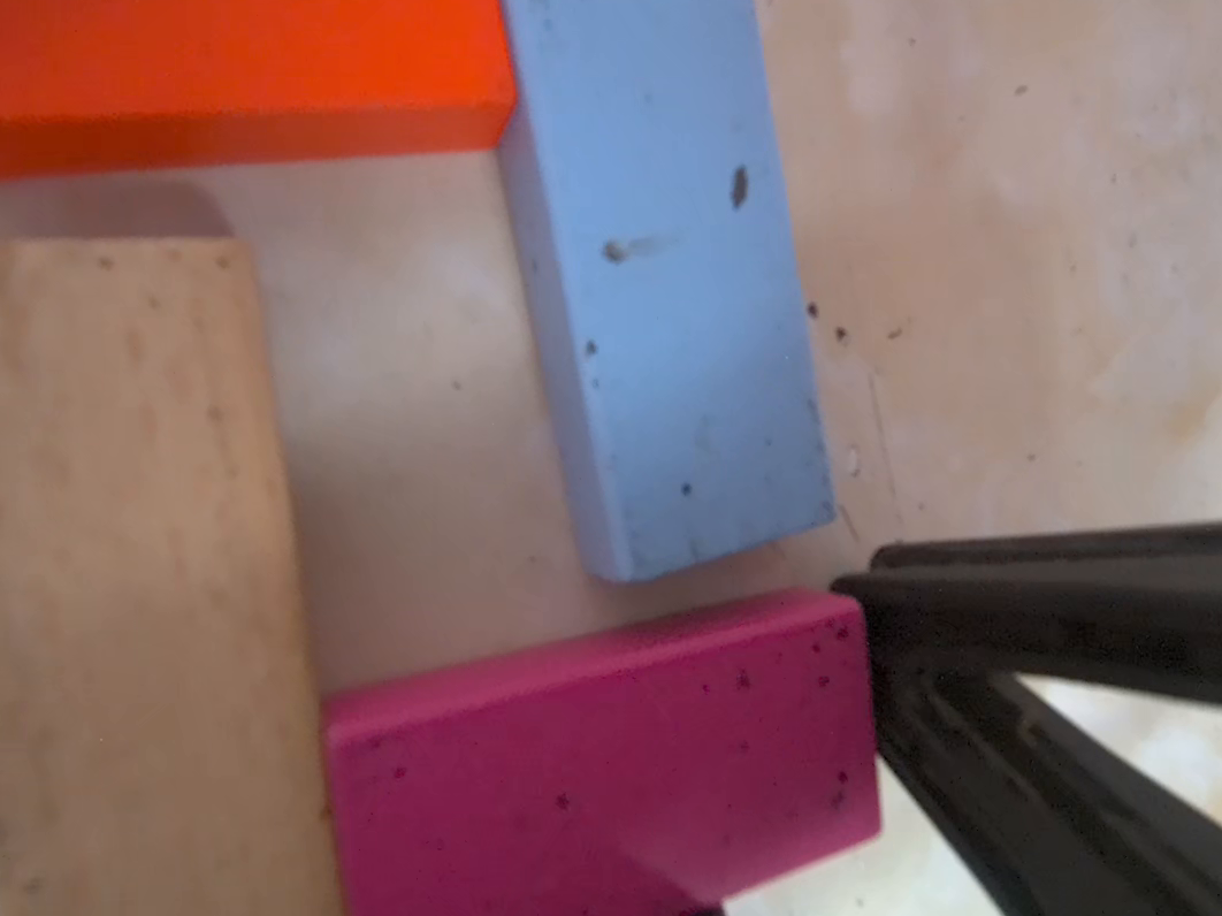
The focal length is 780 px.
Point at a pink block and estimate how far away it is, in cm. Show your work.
Position in the image: (573, 789)
Endpoints: (342, 868), (875, 744)
Size in pixels = √((875 − 342)² + (868 − 744)²) = 547 px
Real size ≈ 5.9 cm
Distance from the camera = focal length × real size / size in pixels = 780 × 5.9 / 547 = 8.4 cm
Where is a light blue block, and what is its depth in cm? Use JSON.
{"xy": [642, 172], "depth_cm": 8.1}
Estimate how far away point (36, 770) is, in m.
0.061
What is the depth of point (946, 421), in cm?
11.8
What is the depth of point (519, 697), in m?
0.075
